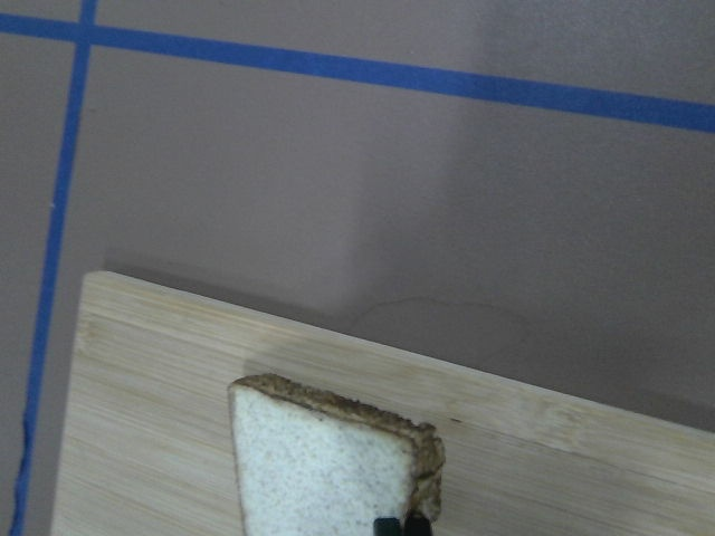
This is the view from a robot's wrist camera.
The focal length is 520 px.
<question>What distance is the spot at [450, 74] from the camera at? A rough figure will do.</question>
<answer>About 222 millimeters.</answer>
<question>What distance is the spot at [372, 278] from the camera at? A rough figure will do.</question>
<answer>About 235 millimeters.</answer>
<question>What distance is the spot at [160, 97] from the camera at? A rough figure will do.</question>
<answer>About 262 millimeters.</answer>
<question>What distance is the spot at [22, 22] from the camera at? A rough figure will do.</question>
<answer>About 285 millimeters.</answer>
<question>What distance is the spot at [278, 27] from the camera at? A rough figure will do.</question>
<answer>About 243 millimeters.</answer>
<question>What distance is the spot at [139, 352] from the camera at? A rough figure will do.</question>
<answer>About 253 millimeters.</answer>
